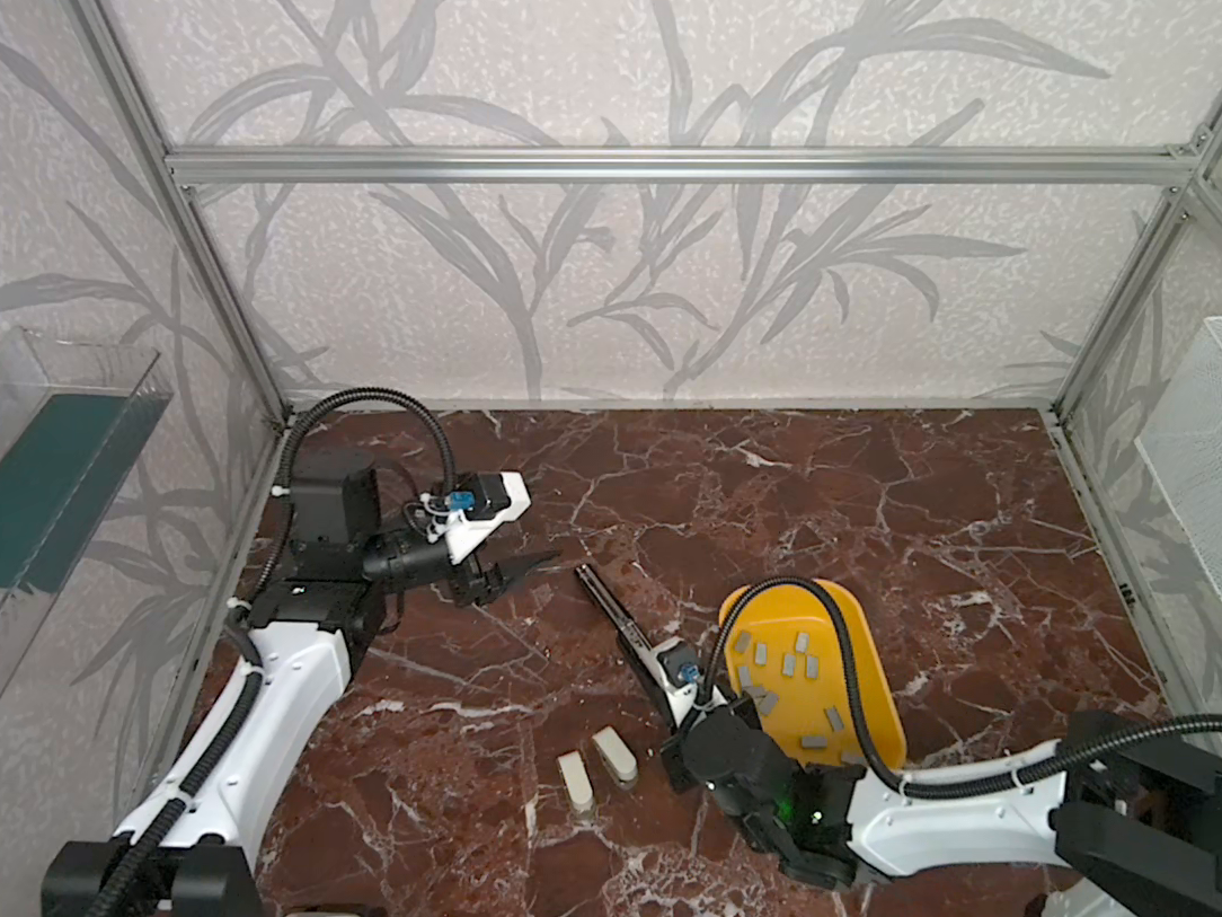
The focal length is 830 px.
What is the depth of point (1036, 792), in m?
0.497
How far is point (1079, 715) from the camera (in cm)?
50.3
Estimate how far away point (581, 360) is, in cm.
122.2
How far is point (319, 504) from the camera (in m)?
0.620
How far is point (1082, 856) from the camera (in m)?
0.451
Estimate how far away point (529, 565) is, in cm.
72.6
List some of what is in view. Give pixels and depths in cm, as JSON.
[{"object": "white mini stapler", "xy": [573, 766], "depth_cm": 86.6}]
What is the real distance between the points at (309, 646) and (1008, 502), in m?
0.930
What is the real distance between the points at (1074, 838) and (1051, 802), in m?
0.031
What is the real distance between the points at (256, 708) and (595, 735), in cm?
45.3
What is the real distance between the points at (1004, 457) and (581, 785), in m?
0.759
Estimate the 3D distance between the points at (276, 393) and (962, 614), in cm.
100.2
